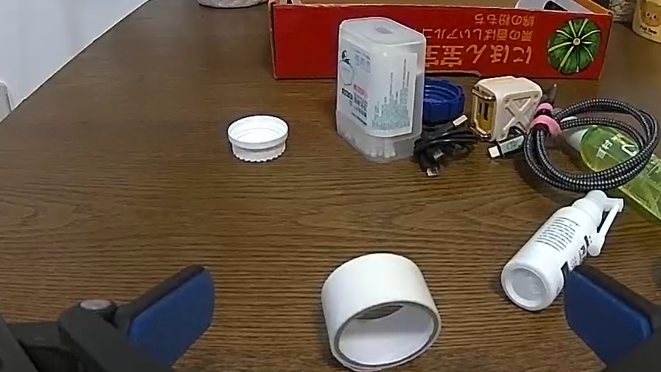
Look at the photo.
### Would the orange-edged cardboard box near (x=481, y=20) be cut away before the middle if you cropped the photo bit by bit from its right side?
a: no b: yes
b

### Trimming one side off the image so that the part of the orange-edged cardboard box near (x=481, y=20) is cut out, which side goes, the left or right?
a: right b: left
a

